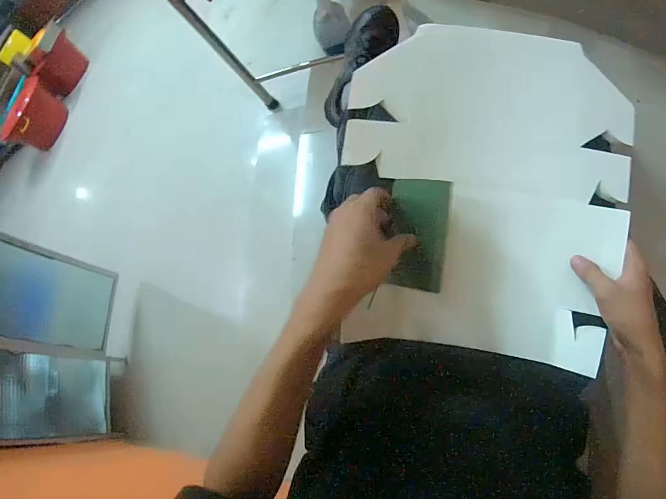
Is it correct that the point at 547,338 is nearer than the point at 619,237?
No

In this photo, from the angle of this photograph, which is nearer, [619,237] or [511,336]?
[619,237]

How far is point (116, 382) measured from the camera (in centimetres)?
139.5

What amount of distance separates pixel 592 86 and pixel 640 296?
222mm

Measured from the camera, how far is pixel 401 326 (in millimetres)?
416

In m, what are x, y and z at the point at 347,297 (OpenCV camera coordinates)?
(0.012, 0.037, 0.309)

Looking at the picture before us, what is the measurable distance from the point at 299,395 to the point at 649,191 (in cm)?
48.3

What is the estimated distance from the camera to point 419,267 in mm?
383

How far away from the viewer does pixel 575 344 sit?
0.331 metres

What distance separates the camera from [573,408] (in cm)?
34.9

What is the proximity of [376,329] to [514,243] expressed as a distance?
0.171 metres

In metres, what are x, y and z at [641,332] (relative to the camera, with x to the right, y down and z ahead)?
(0.265, 0.066, 0.267)

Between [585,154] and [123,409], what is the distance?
167.3 cm

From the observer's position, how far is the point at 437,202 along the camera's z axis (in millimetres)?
370

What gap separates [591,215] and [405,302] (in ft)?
0.696

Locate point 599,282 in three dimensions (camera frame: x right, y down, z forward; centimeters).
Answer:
(23.0, 2.3, 29.4)

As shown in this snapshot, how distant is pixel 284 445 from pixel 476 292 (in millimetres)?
241

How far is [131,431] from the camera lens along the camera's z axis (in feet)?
4.359

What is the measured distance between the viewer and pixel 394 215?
39.7 cm

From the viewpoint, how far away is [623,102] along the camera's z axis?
0.315 meters
